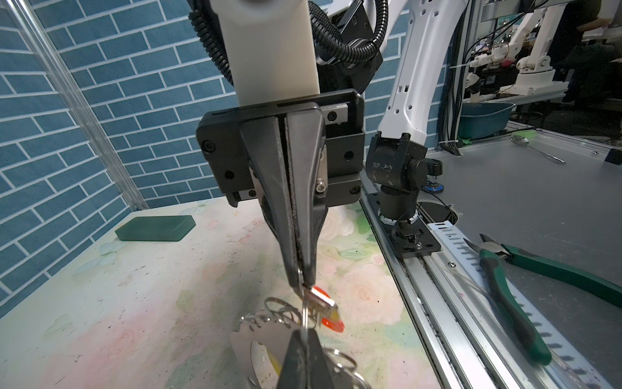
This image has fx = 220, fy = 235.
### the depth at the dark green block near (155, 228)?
0.534 m

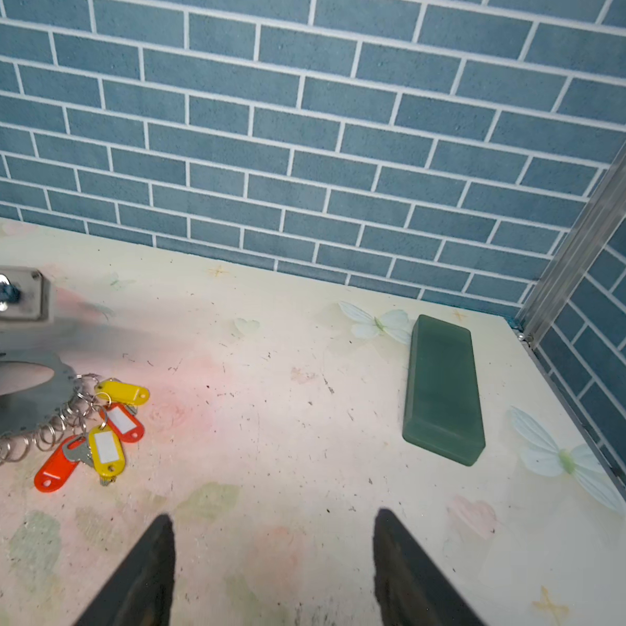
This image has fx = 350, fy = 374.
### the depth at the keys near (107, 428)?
0.312 m

